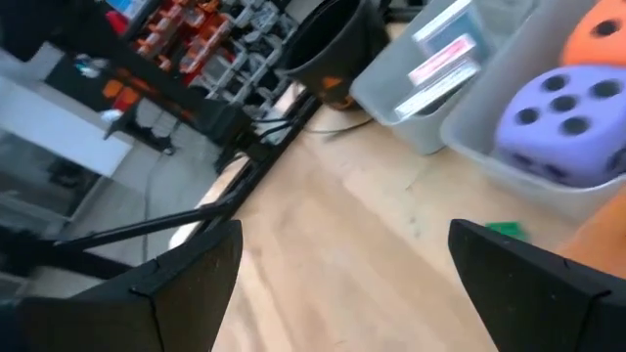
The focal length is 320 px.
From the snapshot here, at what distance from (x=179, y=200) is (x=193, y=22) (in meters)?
1.866

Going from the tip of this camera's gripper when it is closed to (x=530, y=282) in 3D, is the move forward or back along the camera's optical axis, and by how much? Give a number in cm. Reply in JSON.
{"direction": "back", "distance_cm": 3.8}

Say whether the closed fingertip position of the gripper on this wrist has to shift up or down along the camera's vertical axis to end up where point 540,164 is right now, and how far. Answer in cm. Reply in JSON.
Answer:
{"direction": "up", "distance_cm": 2.9}

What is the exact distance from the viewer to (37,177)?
4.412m

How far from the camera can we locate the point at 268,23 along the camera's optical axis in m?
2.098

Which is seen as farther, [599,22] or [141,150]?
[141,150]

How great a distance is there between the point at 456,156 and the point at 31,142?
5.648 m

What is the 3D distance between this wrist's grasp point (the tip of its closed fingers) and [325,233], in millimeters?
349

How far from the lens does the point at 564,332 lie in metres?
0.063

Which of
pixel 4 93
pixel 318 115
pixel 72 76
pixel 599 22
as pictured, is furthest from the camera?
pixel 4 93

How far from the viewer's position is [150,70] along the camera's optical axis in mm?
509

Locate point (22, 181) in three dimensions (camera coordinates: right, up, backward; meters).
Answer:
(-4.054, -0.035, -4.352)

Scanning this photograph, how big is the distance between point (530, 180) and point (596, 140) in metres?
0.045

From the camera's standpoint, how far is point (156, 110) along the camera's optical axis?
97.98 inches

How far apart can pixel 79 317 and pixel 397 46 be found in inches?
17.83

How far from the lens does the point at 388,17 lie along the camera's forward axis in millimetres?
611

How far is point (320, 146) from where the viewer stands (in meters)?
0.572

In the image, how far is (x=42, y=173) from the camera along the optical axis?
14.524 feet

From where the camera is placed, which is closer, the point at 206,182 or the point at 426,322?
the point at 426,322

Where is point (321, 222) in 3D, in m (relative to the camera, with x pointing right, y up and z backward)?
(0.010, -0.065, -0.472)

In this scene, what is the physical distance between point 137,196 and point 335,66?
4511mm

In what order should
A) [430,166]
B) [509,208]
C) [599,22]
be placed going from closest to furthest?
[599,22]
[509,208]
[430,166]

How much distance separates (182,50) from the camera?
2032 millimetres

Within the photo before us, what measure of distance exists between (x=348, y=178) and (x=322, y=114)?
0.194 m

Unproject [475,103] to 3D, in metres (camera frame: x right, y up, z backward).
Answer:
(0.154, 0.072, -0.299)

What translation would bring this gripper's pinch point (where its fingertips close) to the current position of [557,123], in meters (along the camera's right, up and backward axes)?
(0.164, 0.058, -0.116)

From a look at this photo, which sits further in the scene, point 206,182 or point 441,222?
point 206,182
